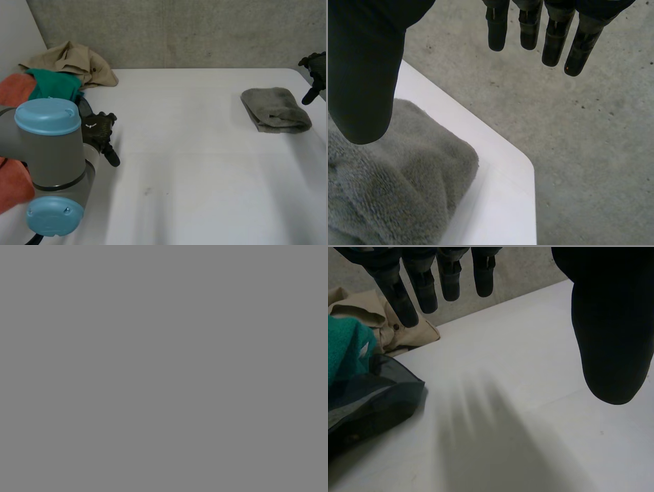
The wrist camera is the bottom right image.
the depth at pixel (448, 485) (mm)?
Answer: about 179 mm
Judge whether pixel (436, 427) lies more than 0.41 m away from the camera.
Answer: no
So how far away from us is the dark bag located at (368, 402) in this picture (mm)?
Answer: about 209 mm
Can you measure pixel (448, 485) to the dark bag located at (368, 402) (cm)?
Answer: about 12 cm
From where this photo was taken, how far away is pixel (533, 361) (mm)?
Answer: about 312 mm
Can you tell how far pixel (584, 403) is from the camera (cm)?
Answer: about 22 cm
